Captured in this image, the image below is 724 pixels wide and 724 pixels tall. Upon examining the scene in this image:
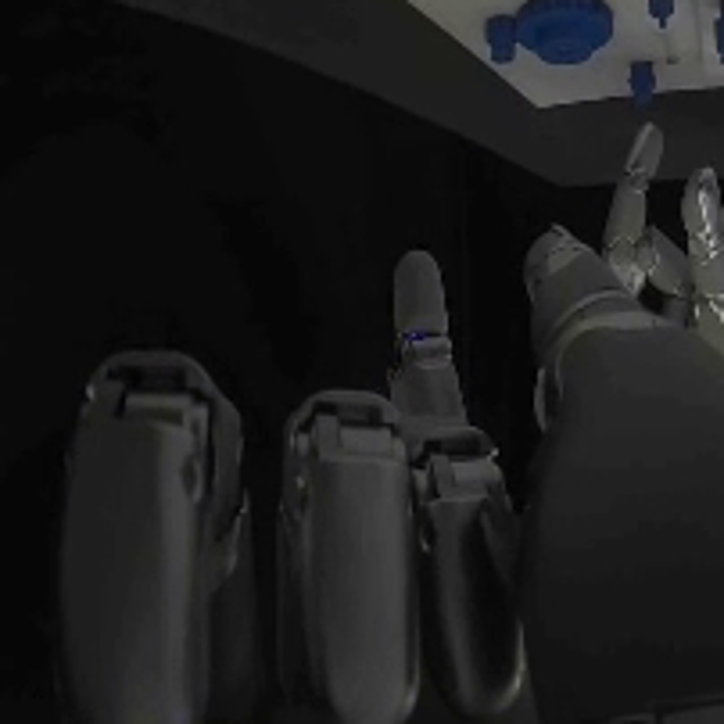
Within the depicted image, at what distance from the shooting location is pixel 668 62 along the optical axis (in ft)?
0.867

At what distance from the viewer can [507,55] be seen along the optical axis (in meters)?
0.270

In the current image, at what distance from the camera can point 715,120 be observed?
1.209 feet

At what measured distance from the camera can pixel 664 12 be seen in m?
0.197

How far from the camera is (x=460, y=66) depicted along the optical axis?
0.349 metres

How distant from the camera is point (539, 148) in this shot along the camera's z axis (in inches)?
21.40

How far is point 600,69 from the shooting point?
31.3 cm

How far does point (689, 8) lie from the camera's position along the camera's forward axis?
20.6cm

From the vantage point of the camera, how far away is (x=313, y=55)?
1.114 ft
